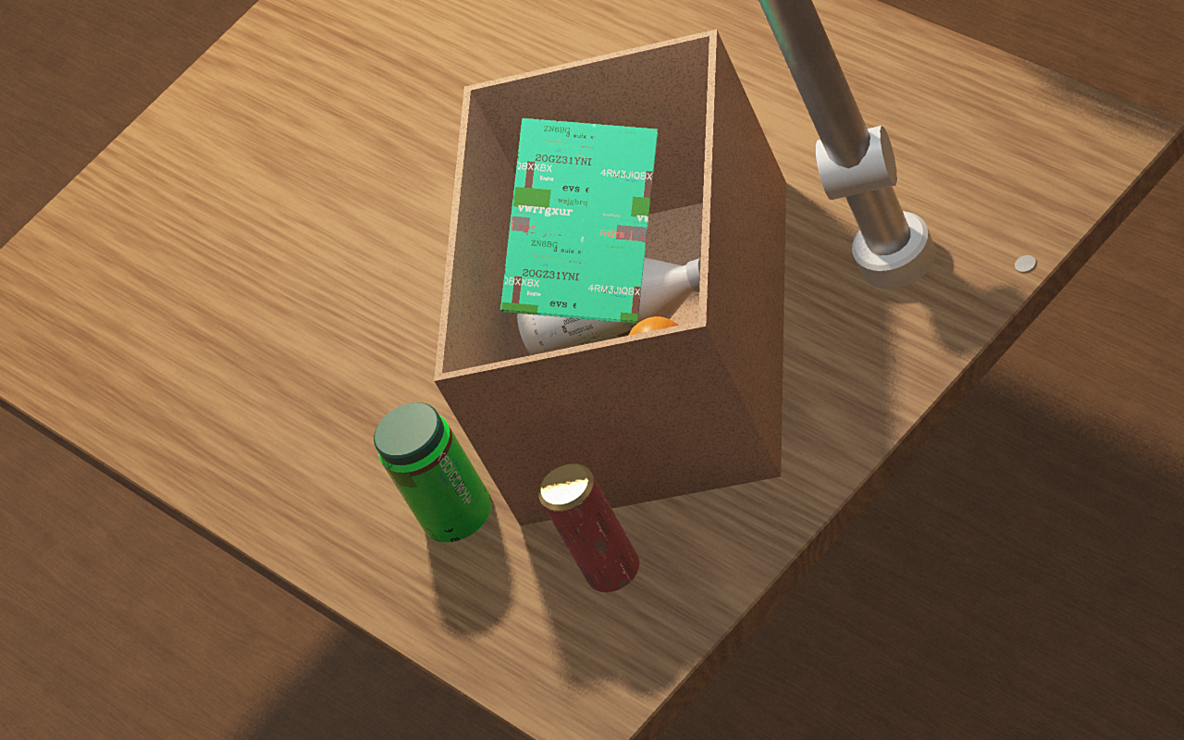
Q: I'd like the distance from the camera to the book located at (579, 220). In feet, please.
A: About 11 ft
Q: How much distance separates the camera from the coin located at (1025, 264), in feet?
A: About 11 ft
Q: If I drew a straight line from the book located at (579, 220) to the jar located at (432, 472), how long would it be, in feet?
A: About 1 ft
Q: From the camera's point of view, how much farther is the point at (861, 723) than the can located at (589, 527), in feet?
A: About 3 ft
Q: The point at (548, 265) and the point at (1123, 30): which is further from the camera?
A: The point at (1123, 30)
Q: Could you work out the distance between the point at (861, 723) and the coin located at (1025, 264), in feet?
A: About 3 ft
Q: Can you estimate how far the point at (548, 265) is from the point at (857, 206), in feet?
A: About 1 ft
Q: the jar located at (432, 472) vs the point at (294, 43), which is further away
A: The point at (294, 43)
